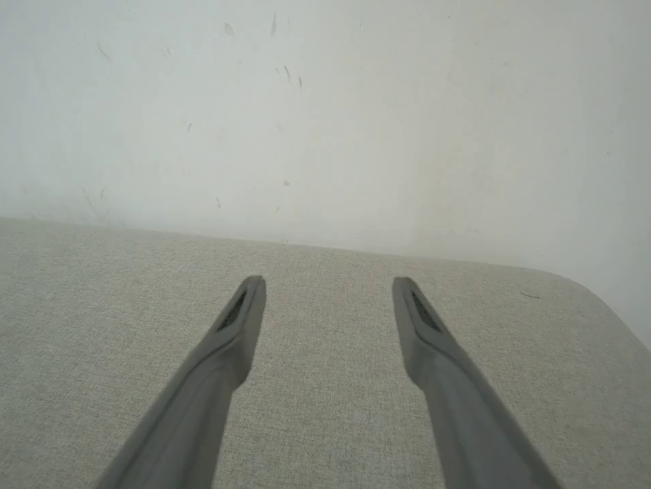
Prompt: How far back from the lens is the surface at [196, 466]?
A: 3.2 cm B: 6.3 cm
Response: B

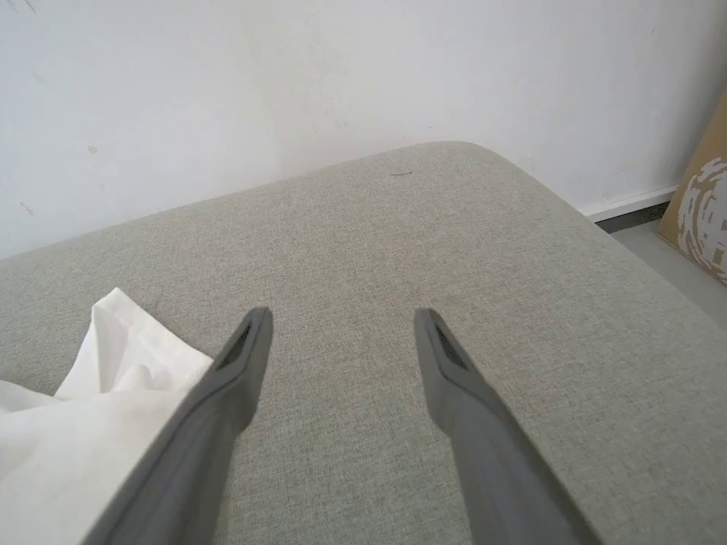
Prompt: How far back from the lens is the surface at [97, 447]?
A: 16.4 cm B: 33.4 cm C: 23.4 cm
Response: A

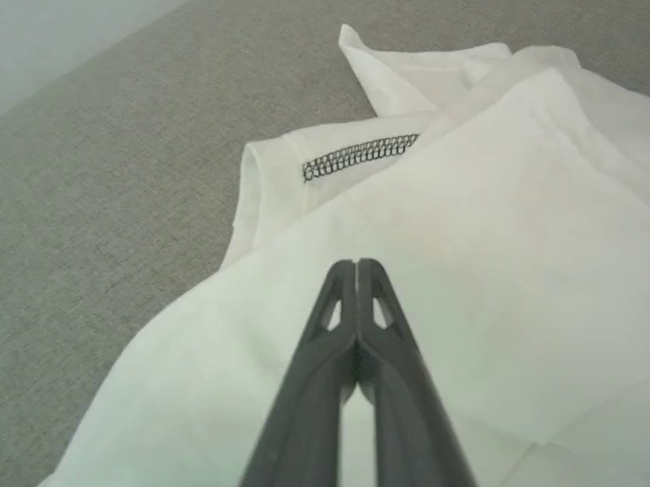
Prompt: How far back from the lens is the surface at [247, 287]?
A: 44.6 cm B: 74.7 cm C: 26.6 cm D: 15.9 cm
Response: D

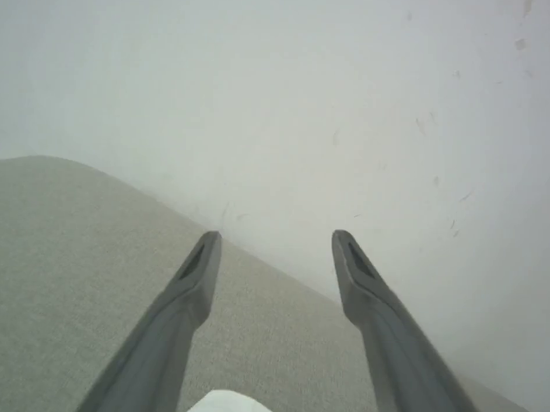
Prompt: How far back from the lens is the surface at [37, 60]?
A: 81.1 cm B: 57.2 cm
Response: B

